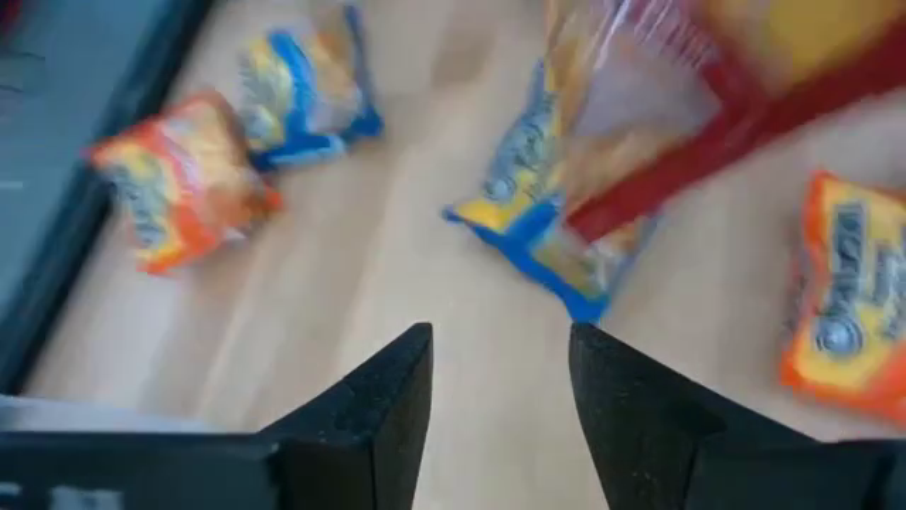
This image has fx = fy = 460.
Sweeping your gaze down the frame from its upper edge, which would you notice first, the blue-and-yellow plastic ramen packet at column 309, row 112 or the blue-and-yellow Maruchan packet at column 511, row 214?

The blue-and-yellow plastic ramen packet

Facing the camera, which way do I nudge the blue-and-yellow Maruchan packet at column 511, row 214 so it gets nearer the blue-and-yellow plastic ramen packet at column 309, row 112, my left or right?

Right

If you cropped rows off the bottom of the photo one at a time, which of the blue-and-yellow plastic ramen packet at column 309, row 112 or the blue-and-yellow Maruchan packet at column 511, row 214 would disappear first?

The blue-and-yellow Maruchan packet

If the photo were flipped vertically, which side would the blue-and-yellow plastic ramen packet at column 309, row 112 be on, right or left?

Left

